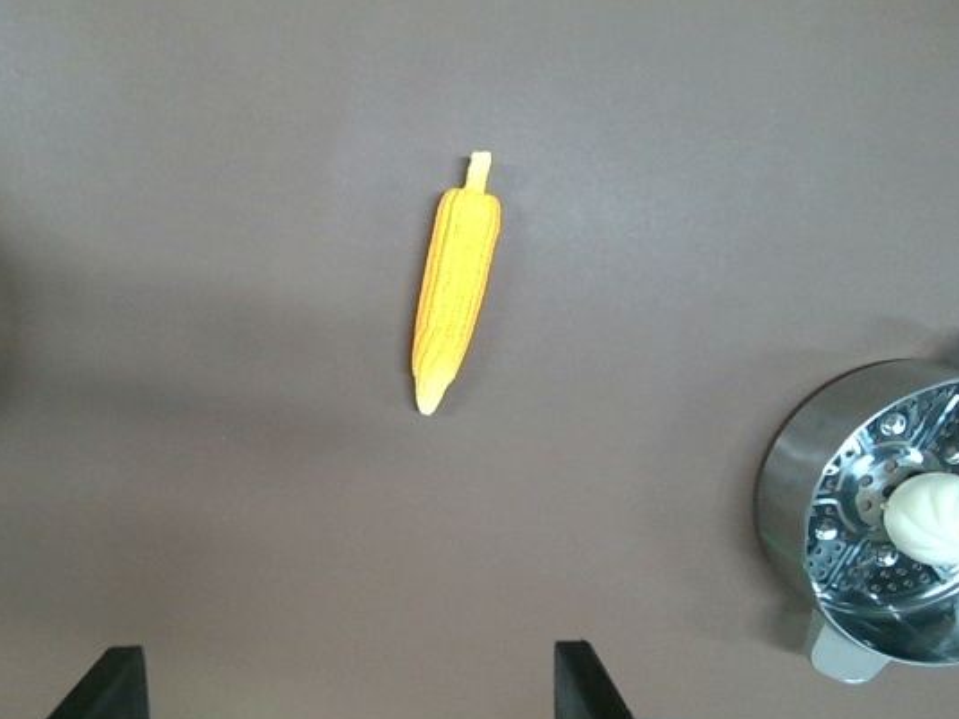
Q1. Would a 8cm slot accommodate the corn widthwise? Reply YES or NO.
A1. YES

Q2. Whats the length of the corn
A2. It comes to about 21.0cm.

